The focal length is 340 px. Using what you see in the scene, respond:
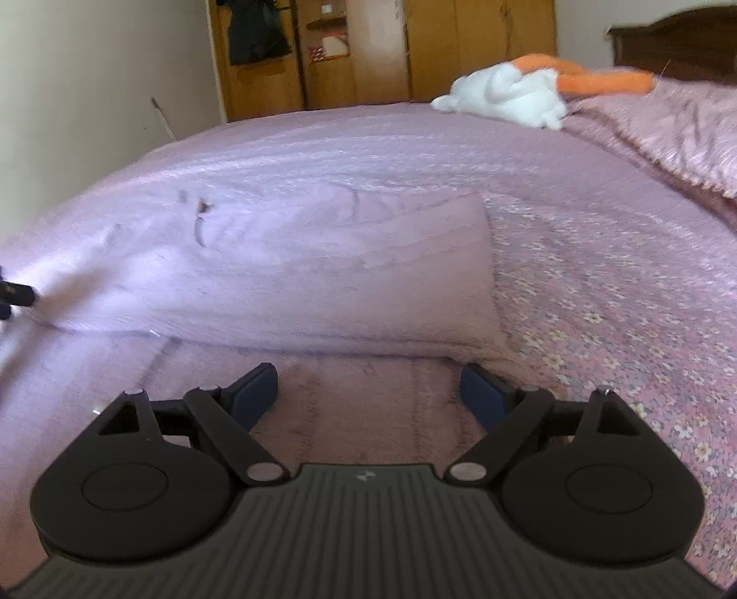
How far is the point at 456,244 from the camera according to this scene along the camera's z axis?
245 mm

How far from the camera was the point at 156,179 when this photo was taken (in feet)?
1.850

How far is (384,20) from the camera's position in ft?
6.677

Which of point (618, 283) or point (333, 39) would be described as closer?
point (618, 283)

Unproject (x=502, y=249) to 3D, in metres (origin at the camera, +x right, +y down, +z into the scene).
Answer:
(0.099, -0.026, 0.243)

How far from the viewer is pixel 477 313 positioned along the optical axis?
17.8cm

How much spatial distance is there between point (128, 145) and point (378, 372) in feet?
8.601

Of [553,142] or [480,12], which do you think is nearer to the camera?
[553,142]

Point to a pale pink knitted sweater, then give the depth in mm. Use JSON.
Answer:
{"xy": [323, 276], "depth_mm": 226}

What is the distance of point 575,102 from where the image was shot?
705mm

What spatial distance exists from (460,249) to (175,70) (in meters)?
3.158

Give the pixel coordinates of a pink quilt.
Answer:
(667, 128)

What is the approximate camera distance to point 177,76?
87.33 inches

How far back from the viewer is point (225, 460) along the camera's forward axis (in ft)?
0.188

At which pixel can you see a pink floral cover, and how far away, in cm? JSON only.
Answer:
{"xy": [622, 322], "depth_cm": 16.6}

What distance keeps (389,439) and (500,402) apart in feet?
0.175

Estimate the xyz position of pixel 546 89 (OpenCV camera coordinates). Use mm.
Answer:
(465, -511, 711)

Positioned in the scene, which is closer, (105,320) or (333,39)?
(105,320)

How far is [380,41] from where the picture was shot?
84.49 inches

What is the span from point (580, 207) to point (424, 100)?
2.475 meters
